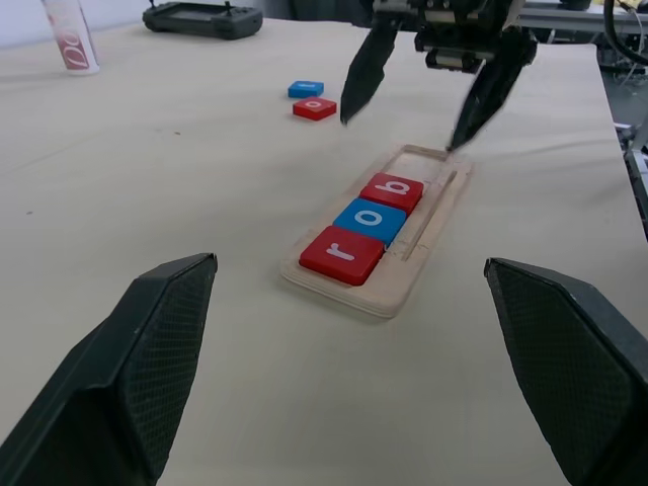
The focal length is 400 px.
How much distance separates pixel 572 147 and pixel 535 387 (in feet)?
1.026

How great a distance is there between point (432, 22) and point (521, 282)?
19.4 cm

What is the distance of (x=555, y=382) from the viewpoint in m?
0.074

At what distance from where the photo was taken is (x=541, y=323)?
0.079 m

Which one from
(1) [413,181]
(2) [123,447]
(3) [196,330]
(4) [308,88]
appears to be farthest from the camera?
(4) [308,88]

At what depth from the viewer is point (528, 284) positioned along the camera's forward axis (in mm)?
84

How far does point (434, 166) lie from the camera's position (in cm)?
28.5

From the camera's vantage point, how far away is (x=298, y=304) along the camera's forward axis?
0.607 ft

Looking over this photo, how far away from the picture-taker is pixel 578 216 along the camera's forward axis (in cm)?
24.2

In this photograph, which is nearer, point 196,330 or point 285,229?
point 196,330

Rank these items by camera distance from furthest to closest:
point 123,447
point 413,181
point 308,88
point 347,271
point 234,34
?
point 234,34 → point 308,88 → point 413,181 → point 347,271 → point 123,447

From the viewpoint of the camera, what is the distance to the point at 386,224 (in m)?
0.215

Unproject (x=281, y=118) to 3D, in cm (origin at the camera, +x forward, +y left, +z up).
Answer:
(37.5, 3.9, 11.9)

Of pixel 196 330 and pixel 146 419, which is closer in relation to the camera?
pixel 146 419

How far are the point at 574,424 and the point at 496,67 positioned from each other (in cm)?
20.3

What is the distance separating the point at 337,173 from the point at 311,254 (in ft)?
0.363

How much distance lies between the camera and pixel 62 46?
0.455 m

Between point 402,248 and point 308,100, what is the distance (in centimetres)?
23.3

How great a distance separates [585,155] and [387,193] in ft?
0.622

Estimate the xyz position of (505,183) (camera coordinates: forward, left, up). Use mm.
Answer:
(277, -126, 43)

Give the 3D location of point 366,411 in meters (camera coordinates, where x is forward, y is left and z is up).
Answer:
(0.138, -0.015, -0.058)

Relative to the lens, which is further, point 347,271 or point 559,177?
point 559,177

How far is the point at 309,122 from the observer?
0.365m
